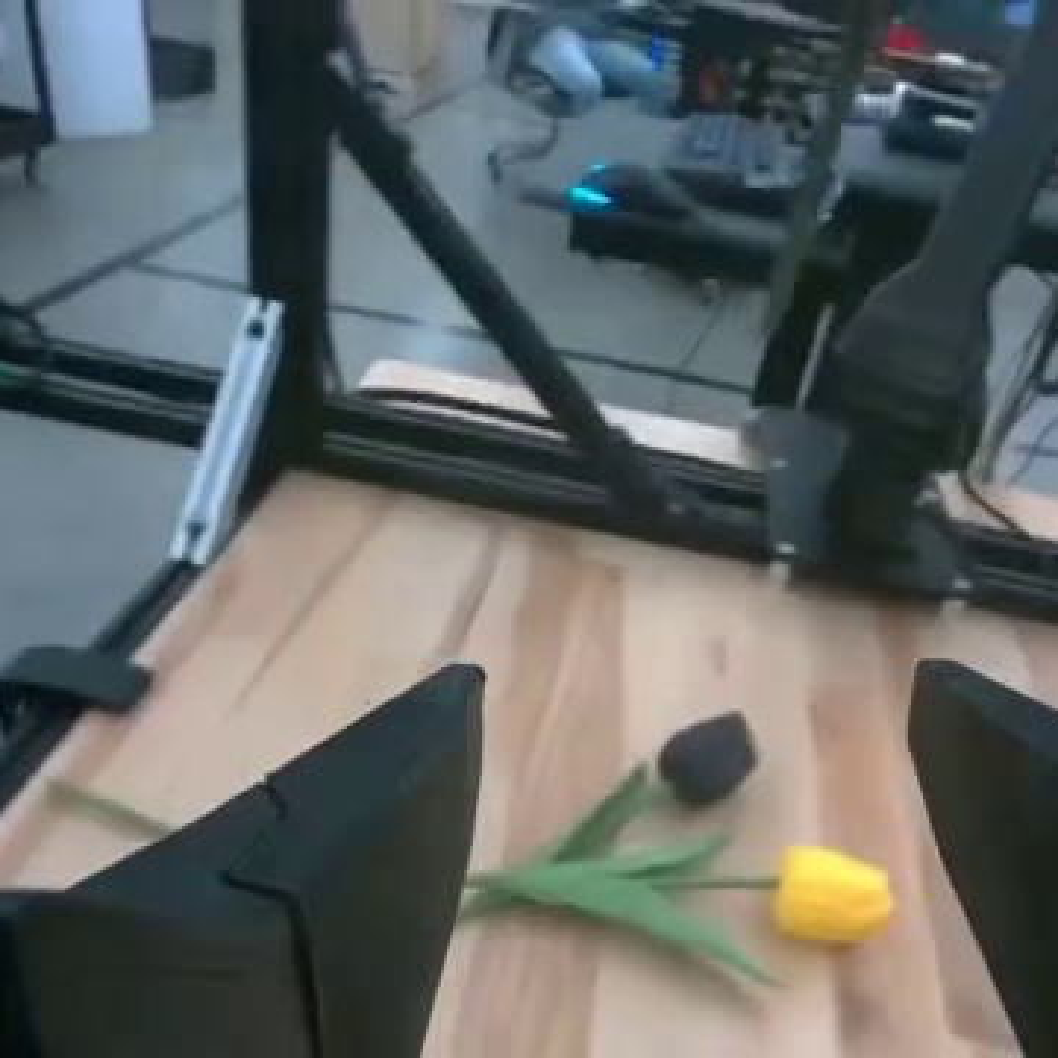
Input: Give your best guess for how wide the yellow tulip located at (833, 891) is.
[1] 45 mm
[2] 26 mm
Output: 1
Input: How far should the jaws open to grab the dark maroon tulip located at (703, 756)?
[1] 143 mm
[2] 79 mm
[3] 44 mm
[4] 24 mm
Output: 3
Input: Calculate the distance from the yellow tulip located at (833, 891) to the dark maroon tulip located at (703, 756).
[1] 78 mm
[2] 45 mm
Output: 1
